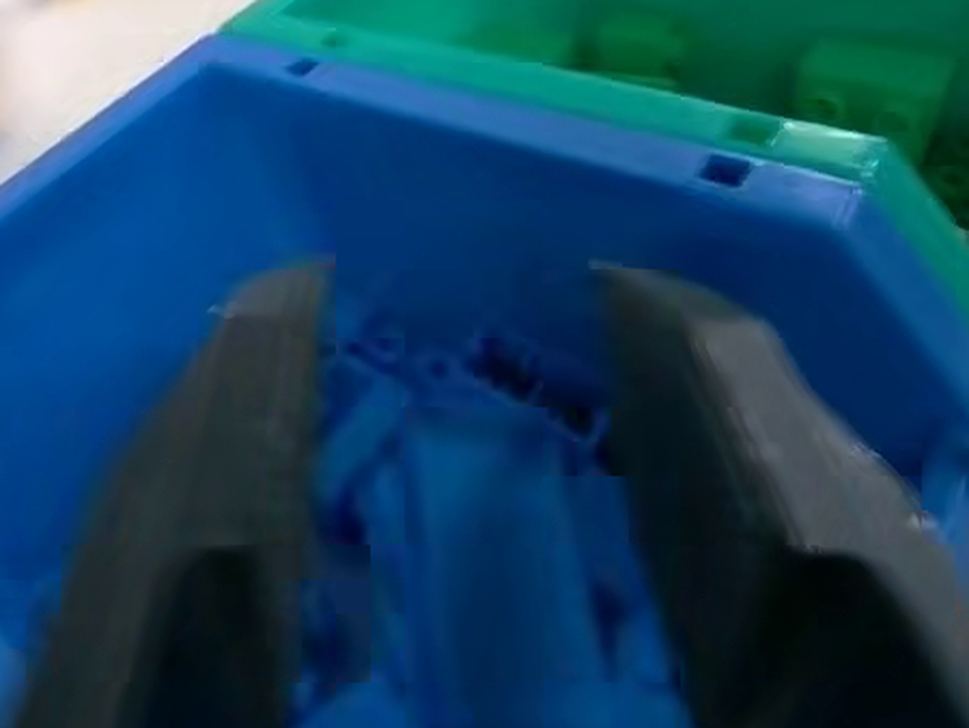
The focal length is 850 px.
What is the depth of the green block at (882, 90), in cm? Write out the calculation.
Actual size ≈ 3.5 cm
Edges: (804, 60), (939, 112)
Size in the image = √((939 − 804)² + (112 − 60)²) = 145 px
Depth = focal length × actual size / size in the image = 850 × 3.5 / 145 = 20.5 cm
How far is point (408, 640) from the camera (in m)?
0.148
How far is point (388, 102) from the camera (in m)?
0.165
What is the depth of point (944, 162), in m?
0.212
